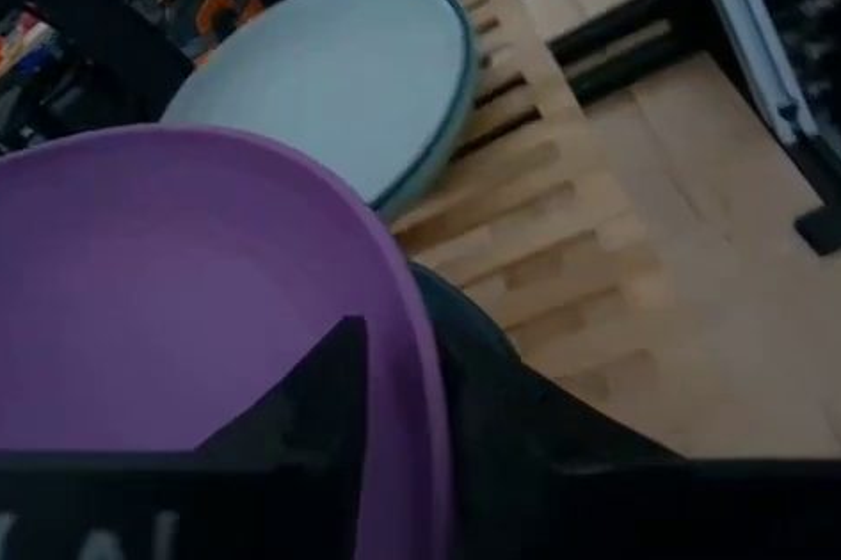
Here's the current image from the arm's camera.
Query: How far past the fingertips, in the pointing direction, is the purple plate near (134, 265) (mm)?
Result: The purple plate near (134, 265) is 56 mm ahead.
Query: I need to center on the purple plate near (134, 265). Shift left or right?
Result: Left!
